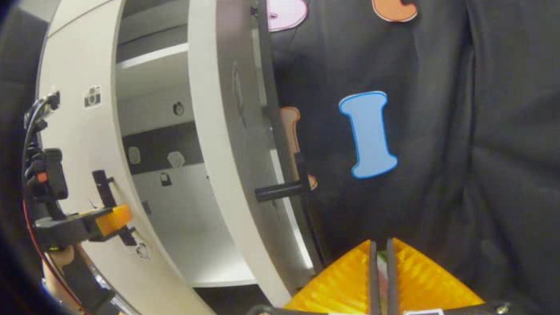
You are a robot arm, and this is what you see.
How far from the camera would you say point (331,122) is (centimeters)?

approximately 79.2 centimeters

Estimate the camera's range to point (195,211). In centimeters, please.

approximately 69.9 centimeters

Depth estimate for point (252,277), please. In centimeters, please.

approximately 48.0 centimeters

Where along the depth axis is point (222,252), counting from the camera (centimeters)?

approximately 58.6 centimeters

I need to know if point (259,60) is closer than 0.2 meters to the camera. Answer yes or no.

no

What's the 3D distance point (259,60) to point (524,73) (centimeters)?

approximately 81.1 centimeters

